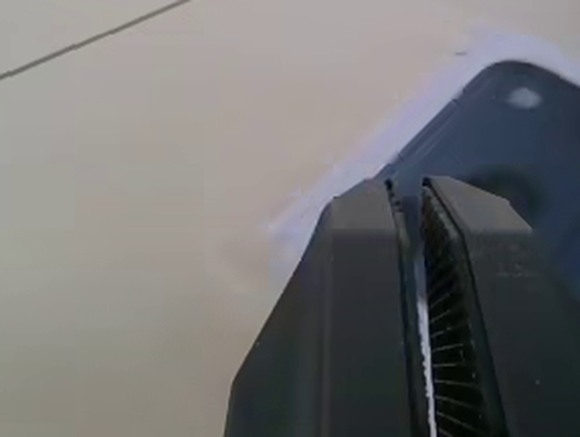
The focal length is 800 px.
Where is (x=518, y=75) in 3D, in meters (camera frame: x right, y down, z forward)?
(0.080, -0.050, 0.272)

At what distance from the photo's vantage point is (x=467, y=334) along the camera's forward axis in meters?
0.07

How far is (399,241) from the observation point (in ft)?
0.26

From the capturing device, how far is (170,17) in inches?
11.35

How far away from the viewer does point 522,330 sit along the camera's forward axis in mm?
66

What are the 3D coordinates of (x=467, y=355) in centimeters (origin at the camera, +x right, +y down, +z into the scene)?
(1.5, 1.1, 6.7)

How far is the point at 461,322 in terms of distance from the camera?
0.231 ft

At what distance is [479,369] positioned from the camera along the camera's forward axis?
0.06 meters

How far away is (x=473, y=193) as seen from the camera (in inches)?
3.59

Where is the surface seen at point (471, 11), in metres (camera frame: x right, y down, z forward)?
(0.075, -0.085, 0.318)

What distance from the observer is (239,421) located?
6.5 cm

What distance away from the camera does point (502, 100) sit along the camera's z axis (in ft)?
0.84
